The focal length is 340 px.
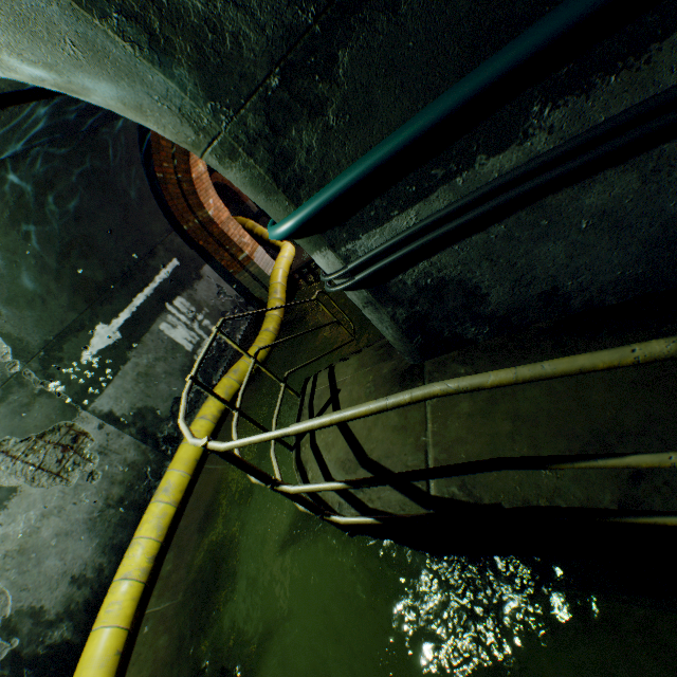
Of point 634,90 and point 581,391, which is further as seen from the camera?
point 581,391

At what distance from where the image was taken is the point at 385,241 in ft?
7.22

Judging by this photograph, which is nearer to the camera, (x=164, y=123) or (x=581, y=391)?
(x=164, y=123)

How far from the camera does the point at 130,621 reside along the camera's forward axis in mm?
3877

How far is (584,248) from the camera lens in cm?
200

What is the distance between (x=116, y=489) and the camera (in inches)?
192

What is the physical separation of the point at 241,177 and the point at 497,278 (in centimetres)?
178

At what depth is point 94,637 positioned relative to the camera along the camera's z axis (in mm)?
3666

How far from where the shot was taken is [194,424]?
5867mm

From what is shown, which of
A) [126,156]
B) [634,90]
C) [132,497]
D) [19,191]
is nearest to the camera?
[634,90]

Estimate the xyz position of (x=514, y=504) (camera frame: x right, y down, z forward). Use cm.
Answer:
(95, 89, 182)

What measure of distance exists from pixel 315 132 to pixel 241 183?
578mm

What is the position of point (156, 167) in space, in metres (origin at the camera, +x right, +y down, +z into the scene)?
(-3.72, -3.48, 6.89)

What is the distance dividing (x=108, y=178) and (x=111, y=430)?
4166mm

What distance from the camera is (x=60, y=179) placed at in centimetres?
480

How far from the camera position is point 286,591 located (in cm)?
354

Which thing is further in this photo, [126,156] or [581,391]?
[126,156]

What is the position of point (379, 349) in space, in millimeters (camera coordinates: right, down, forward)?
(427, 117, 3551)

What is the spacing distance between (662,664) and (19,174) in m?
7.15

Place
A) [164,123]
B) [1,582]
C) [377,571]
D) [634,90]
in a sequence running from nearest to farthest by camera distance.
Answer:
[634,90]
[164,123]
[377,571]
[1,582]

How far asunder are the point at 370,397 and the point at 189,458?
12.3ft

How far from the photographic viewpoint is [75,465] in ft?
15.1

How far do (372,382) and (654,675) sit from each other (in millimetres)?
2409
